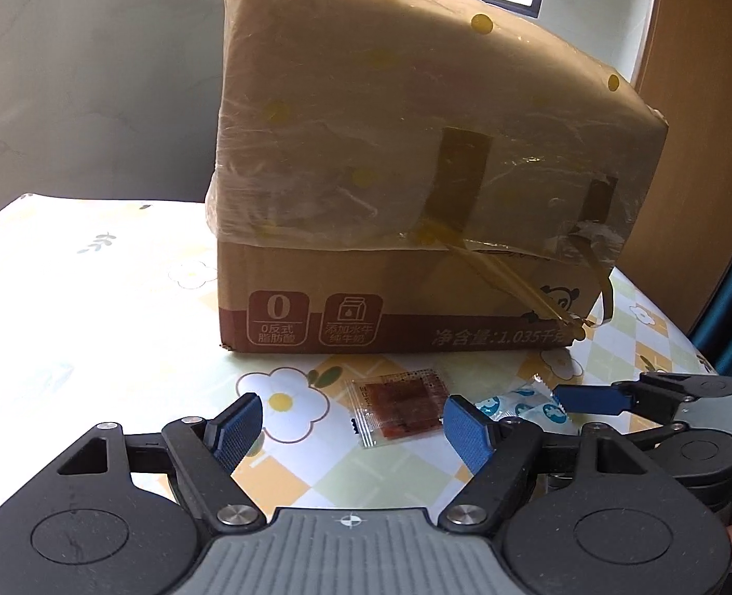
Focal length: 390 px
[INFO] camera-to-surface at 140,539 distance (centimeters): 4.6
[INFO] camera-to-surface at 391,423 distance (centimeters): 22.1
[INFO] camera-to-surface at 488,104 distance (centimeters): 17.1
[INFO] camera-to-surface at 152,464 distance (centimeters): 8.3
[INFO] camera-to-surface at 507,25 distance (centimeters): 14.6
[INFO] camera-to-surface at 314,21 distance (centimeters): 13.4
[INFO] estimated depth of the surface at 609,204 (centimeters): 22.7
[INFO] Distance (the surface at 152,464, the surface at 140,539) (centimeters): 4.1
